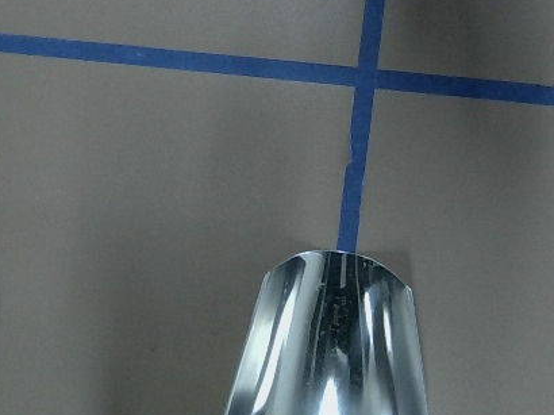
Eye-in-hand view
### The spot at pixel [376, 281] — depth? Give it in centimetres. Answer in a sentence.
The range from the camera to the spot at pixel [376, 281] is 30.3 cm.

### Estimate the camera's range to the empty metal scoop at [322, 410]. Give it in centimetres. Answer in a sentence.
Along the camera's viewing axis, the empty metal scoop at [322, 410] is 28.7 cm out.

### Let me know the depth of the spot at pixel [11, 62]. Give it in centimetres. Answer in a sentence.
In this image, the depth of the spot at pixel [11, 62] is roughly 33.7 cm.

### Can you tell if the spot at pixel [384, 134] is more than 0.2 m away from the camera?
Yes

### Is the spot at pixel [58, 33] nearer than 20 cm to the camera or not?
No

